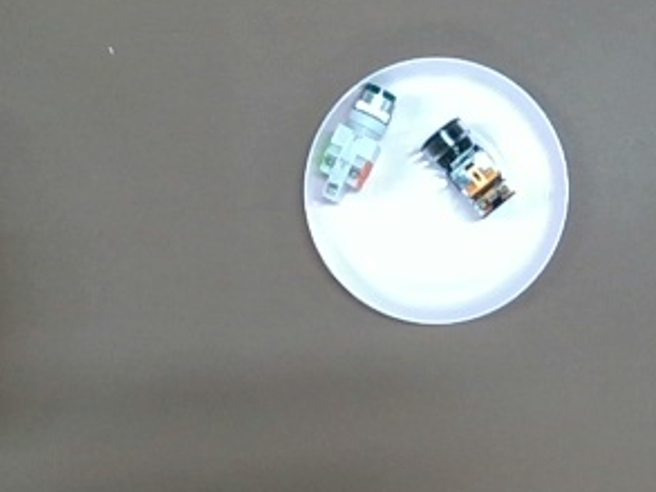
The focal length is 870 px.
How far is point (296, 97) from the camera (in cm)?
61.7
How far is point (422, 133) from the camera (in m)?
0.614
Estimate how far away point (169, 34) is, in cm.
61.3
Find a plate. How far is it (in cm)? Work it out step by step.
Location: (408, 247)
Endpoints: (303, 191), (567, 191)
Apparent size = 567 - 303 = 264 px
Actual size: about 18.6 cm
Distance from the camera = focal length * actual size / apparent size = 870 * 18.6 / 264 = 61.3 cm
